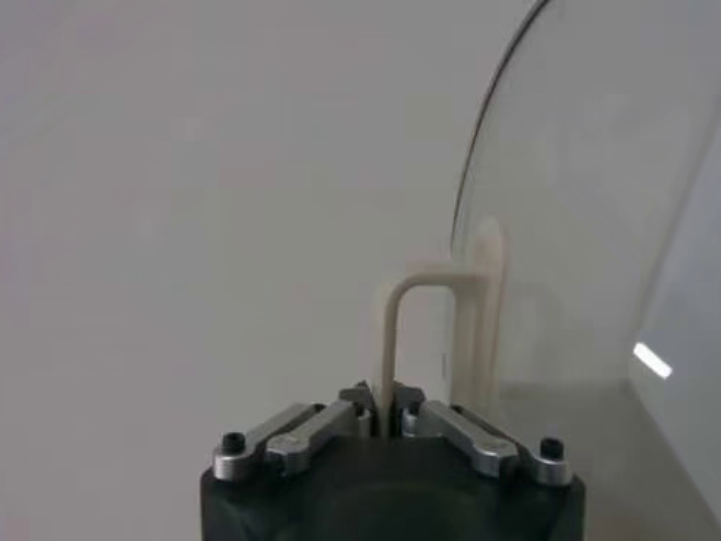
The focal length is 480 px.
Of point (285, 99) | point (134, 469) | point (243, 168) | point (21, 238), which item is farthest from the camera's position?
point (134, 469)

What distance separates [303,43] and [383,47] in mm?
79

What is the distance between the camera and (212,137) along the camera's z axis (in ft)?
1.701

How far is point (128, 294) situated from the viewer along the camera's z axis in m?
0.617

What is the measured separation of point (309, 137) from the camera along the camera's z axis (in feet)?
1.682

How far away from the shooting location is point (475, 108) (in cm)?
48.6

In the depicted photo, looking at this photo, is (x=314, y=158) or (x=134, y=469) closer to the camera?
(x=314, y=158)

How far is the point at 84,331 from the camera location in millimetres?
642

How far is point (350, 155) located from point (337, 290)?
16.6cm

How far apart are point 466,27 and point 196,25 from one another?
26.1cm

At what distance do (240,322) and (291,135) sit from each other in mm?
252

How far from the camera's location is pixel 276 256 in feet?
1.899

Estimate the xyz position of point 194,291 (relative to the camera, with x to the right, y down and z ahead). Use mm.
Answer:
(-210, 27, 609)

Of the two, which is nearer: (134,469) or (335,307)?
(335,307)

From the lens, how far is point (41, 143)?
1.775 feet

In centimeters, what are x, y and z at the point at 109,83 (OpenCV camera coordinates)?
(-26.2, -19.5, 50.0)

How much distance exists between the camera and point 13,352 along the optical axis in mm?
666

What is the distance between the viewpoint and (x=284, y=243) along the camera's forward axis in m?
0.570

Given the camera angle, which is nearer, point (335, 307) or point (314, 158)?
point (314, 158)

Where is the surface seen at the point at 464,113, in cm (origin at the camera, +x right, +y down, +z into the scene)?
(10.5, -15.8, 48.9)

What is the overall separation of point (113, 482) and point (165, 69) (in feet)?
2.111

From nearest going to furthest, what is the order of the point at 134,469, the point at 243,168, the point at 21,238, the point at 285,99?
the point at 285,99 → the point at 243,168 → the point at 21,238 → the point at 134,469

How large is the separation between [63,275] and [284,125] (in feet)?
1.154
